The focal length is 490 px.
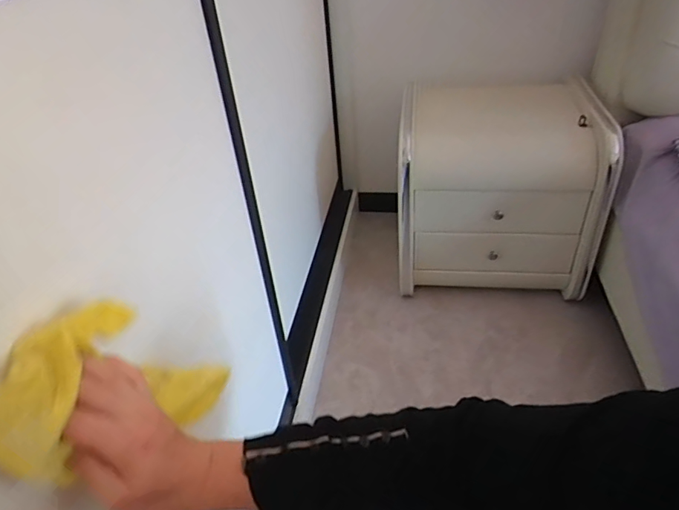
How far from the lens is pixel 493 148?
4.343 ft

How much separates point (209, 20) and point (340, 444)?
1.507ft

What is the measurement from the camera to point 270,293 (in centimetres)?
78.7

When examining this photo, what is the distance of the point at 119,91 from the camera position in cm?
60.2

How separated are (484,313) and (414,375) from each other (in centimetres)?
29.5

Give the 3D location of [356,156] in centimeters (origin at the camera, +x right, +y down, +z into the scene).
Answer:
(5.8, -34.0, 167.9)

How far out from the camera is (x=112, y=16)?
54.6 cm

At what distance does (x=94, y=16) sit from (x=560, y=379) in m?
1.162

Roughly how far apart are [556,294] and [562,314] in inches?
2.79

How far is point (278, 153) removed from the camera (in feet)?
4.047

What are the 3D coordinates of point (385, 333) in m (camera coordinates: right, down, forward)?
(0.120, 0.206, 1.276)

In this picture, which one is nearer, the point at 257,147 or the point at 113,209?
the point at 113,209

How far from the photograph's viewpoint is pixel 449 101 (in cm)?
125.8

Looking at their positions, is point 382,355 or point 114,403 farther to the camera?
point 382,355

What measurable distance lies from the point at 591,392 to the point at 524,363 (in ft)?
0.514

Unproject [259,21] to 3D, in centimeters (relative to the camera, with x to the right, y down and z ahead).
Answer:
(-17.6, -51.5, 107.2)

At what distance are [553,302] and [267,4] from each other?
1053 mm

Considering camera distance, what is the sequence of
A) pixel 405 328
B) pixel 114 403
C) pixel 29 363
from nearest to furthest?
pixel 29 363, pixel 114 403, pixel 405 328

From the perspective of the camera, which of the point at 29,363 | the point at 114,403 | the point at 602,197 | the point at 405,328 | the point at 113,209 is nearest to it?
the point at 29,363

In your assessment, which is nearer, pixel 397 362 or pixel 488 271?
pixel 397 362

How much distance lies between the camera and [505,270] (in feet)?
4.310

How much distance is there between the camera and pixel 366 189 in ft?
5.815

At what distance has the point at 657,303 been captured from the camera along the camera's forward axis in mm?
869
